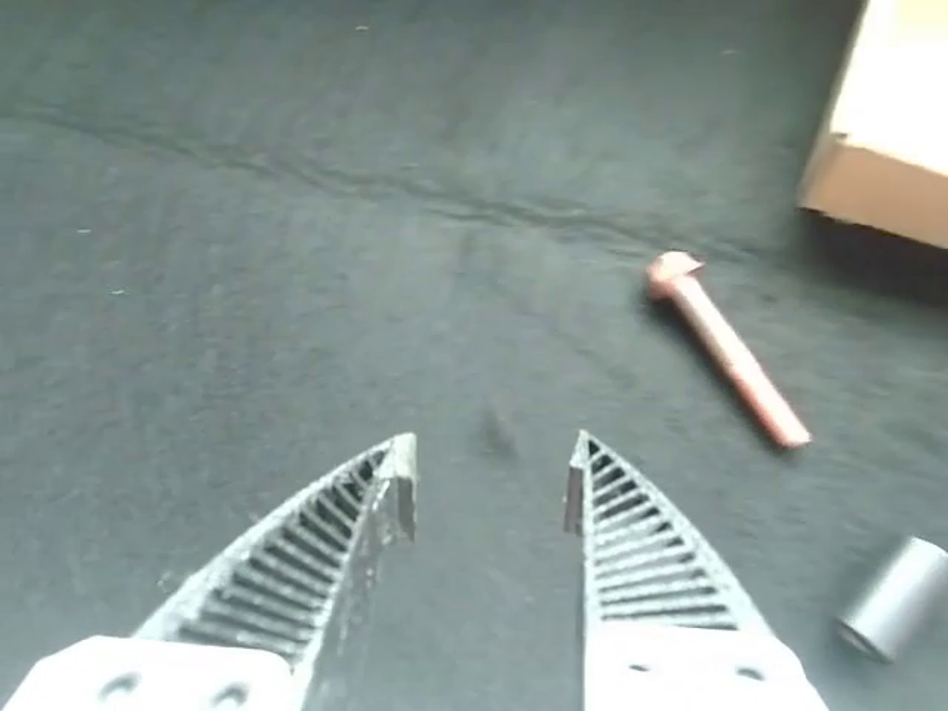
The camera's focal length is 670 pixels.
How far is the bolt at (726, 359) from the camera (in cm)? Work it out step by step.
Actual span ~ 7.3 cm
Opposite edges: (661, 255), (781, 446)
Span in the image = sqrt((781 - 661)**2 + (446 - 255)**2) = 226 px
Distance from the camera = focal length * actual span / span in the image = 670 * 7.3 / 226 = 21.6 cm
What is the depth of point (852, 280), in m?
0.237
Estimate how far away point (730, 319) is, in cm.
23.1
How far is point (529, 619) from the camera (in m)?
0.196
